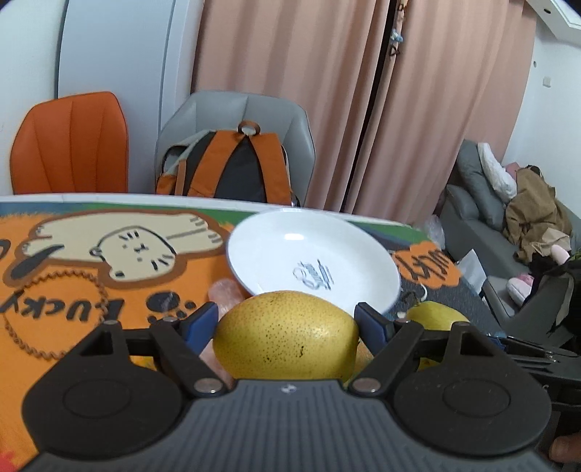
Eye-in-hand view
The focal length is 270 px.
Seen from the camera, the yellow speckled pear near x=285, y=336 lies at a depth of 110 millimeters.
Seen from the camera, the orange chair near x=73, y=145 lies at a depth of 686 millimeters.
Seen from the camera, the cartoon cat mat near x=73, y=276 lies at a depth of 244 millimeters.
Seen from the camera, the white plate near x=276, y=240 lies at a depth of 355 millimeters.
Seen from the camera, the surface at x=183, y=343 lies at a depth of 78 millimeters.
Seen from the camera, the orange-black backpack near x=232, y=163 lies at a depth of 662 millimeters.
